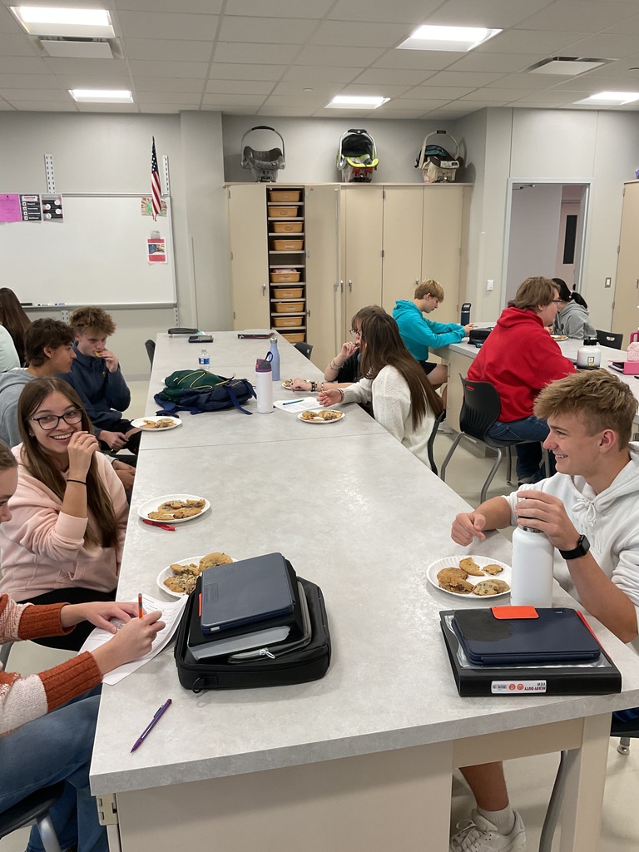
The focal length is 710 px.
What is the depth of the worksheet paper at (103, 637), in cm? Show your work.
Opposite edges: (80, 653), (187, 597)
True size parallel to the image plane ~ 25.8 cm
Size in the image = sqrt((187 - 80)**2 + (653 - 597)**2) = 121 px
Depth = focal length * true size / size in the image = 710 * 25.8 / 121 = 151.4 cm
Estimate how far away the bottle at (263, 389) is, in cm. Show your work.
Opposite edges: (262, 359), (265, 414)
True size parallel to the image plane ~ 26.6 cm
Size in the image = sqrt((265 - 262)**2 + (414 - 359)**2) = 55 px
Depth = focal length * true size / size in the image = 710 * 26.6 / 55 = 343.4 cm
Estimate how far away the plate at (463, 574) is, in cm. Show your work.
Opposite edges: (426, 574), (511, 579)
True size parallel to the image plane ~ 20.7 cm
Size in the image = sqrt((511 - 426)**2 + (579 - 574)**2) = 85 px
Depth = focal length * true size / size in the image = 710 * 20.7 / 85 = 172.9 cm
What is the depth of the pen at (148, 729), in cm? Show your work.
Opposite edges: (171, 698), (130, 753)
True size parallel to the image plane ~ 11.8 cm
Size in the image = sqrt((171 - 130)**2 + (753 - 698)**2) = 69 px
Depth = focal length * true size / size in the image = 710 * 11.8 / 69 = 121.4 cm
